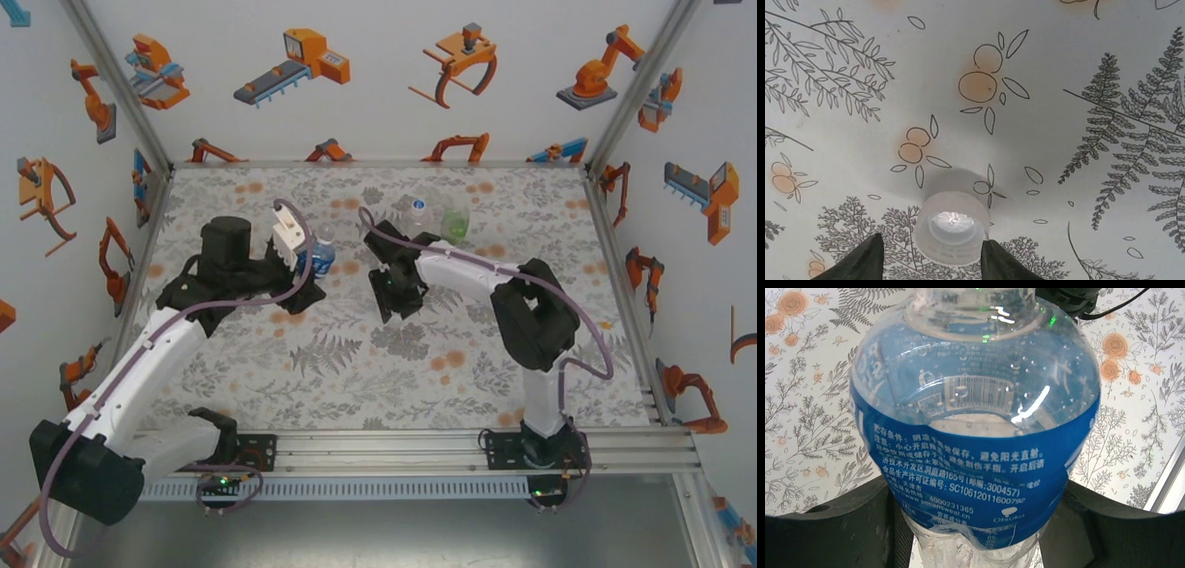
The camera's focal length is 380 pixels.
fingertips to the small white bottle cap at pixel [954, 227] (centimetres) ... 2
